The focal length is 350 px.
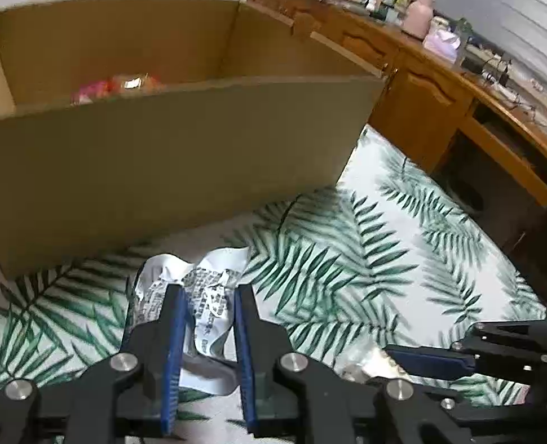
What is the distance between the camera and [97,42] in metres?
0.301

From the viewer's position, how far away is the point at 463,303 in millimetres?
288

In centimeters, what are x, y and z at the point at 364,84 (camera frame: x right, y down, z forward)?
(7.3, -10.4, 24.8)

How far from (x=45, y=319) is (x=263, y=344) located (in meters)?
0.158

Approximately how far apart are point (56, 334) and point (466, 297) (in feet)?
1.116

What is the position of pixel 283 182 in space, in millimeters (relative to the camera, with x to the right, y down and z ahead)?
(9, -32, 286)

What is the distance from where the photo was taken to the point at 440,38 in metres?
1.251

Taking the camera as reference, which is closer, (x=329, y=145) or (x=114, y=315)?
(x=114, y=315)

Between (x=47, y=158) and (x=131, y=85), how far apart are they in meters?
0.226

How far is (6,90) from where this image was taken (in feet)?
0.816

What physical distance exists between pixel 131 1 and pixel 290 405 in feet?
1.262

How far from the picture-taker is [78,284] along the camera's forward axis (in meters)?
0.195

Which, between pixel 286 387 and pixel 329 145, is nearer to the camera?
pixel 286 387

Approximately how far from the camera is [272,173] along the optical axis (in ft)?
0.864

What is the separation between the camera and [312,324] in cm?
23.2

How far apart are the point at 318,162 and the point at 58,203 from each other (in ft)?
0.686

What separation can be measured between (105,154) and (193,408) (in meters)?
0.146

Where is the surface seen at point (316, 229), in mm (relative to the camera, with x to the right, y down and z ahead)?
(37, 6, 297)

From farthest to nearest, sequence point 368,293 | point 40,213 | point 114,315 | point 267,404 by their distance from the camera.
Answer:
point 368,293 > point 114,315 > point 40,213 > point 267,404

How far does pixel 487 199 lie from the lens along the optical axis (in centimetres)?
149.0

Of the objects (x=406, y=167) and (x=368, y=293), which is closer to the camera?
(x=368, y=293)

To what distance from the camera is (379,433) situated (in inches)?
2.68

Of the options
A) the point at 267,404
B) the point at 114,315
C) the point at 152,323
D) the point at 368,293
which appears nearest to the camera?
the point at 267,404
